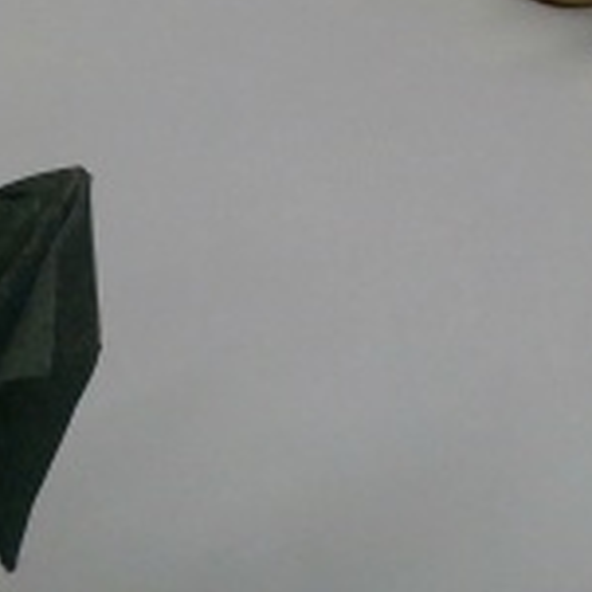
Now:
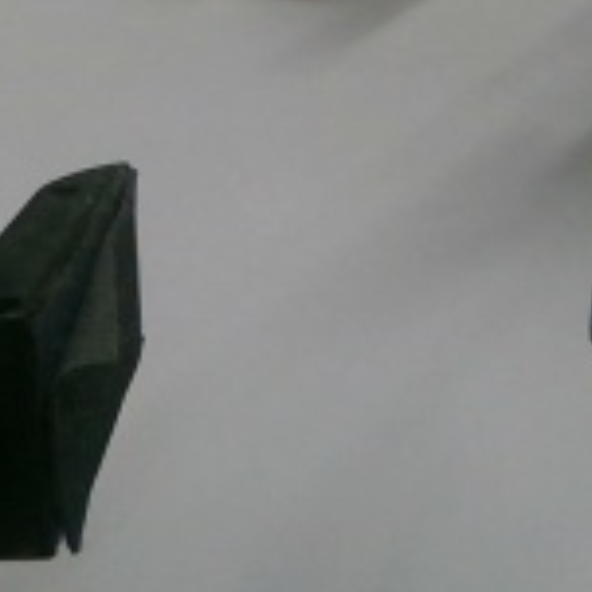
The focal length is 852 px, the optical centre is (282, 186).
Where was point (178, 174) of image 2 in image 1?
[430, 151]
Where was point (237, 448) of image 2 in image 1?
[489, 415]
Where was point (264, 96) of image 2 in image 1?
[515, 94]
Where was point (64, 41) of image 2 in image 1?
[322, 14]
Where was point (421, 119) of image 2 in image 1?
out of view
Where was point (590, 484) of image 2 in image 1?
out of view
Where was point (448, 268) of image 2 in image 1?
out of view
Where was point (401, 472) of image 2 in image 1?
out of view
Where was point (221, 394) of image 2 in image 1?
[473, 361]
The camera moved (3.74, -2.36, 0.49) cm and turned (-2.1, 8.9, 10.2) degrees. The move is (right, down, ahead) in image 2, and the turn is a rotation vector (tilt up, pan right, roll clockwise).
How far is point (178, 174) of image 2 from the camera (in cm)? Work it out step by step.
In image 1: (430, 151)
Lens distortion: small
Without the rotation = (430, 151) rotated by (2.1, -8.9, -10.2) degrees = (286, 107)
Disparity in x = 286 − 178 = 108 px
Pixels from centre = 286 − 282 = 4 px
Depth = (focal length × move right − pixels from centre × move ahead) ÷ disparity = (852 × 3.74 − 4 × 0.49) ÷ 108 = (3186.48 − 1.96) ÷ 108 = 3184.52 ÷ 108 = 29.5 cm
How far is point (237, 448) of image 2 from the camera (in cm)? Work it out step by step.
In image 1: (489, 415)
Lens distortion: small
Without the rotation = (489, 415) rotated by (2.1, -8.9, -10.2) degrees = (385, 349)
Disparity in x = 385 − 237 = 148 px
Pixels from centre = 385 − 282 = 103 px
Depth = (focal length × move right − pixels from centre × move ahead) ÷ disparity = (852 × 3.74 − 103 × 0.49) ÷ 148 = (3186.48 − 50.47) ÷ 148 = 3136.01 ÷ 148 = 21.2 cm
